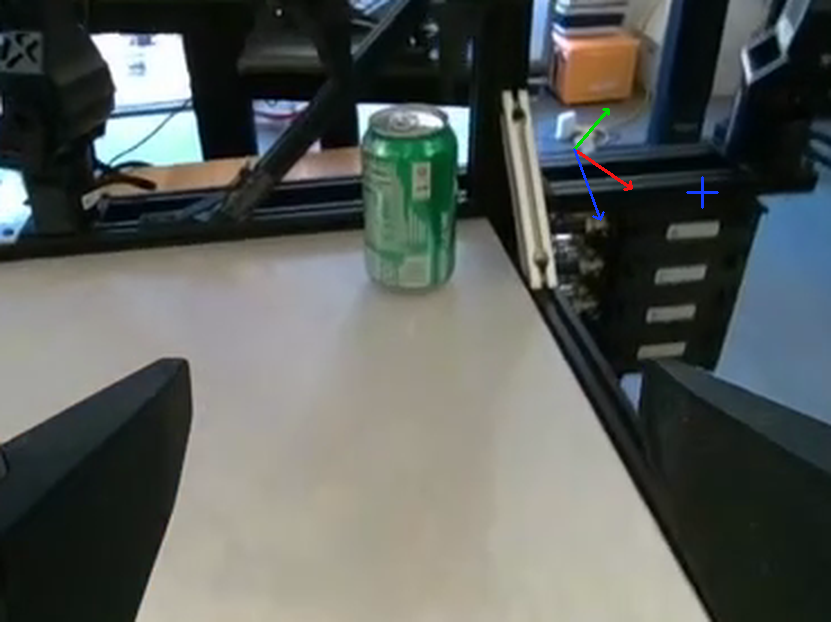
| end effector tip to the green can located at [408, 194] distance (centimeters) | 37 |
